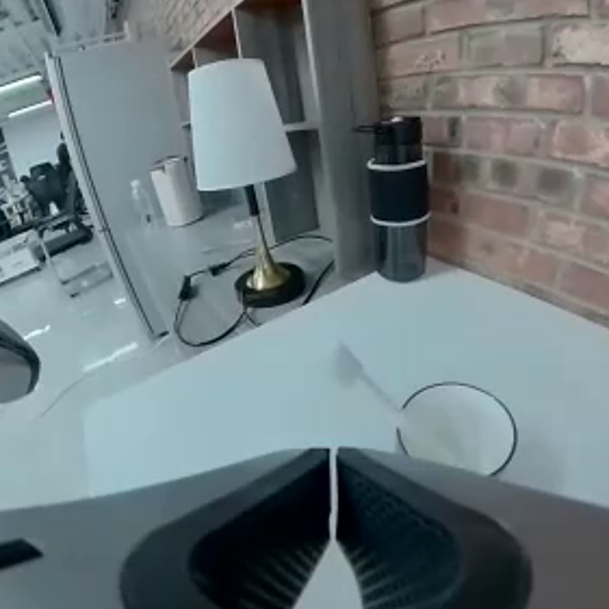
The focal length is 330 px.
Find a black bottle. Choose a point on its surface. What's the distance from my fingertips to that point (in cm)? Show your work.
Where the fingertips would meet: at (309, 449), depth: about 10.7 cm
Black bottle: at (399, 200), depth: about 45.2 cm
Ahead = object depth - fingertip depth = 45.2 - 10.7 = 34.5 cm
Right of the fingertips: about 10.7 cm
Down from the fingertips: about -18.7 cm
Total distance = sqrt(ahead^2 + right^2 + down^2) = sqrt(34.5^2 + 10.7^2 + (-18.7)^2) = 40.7 cm
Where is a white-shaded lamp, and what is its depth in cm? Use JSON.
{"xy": [241, 146], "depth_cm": 42.1}
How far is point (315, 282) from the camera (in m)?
0.600
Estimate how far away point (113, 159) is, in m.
1.245
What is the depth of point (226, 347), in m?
0.435
